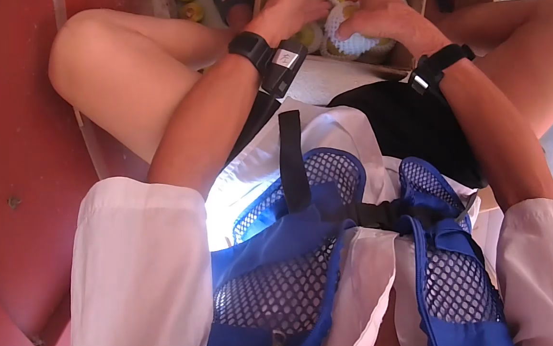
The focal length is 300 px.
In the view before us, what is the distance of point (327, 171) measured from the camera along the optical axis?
34.3 cm

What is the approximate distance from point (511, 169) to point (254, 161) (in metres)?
0.313

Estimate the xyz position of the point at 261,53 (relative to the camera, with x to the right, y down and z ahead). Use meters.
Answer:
(-0.021, -0.146, 0.339)

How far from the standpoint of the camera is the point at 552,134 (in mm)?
642

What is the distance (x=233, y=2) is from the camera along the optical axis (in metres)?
0.600

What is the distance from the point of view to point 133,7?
1.680 ft

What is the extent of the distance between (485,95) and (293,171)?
235 mm

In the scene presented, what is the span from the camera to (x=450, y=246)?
0.211 metres

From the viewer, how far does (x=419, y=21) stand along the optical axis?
0.887ft

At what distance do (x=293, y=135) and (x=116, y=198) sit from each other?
241 millimetres

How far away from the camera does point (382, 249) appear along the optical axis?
0.588 feet

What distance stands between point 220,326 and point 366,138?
0.282 meters

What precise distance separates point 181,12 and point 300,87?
0.361m

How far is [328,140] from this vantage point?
0.390 m

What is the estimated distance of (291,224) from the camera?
266mm

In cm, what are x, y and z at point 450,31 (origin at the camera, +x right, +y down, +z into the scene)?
(29.0, -24.8, 39.7)

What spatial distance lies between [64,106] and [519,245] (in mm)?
567

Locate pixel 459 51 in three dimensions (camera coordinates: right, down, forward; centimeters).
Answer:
(20.3, -14.2, 26.7)
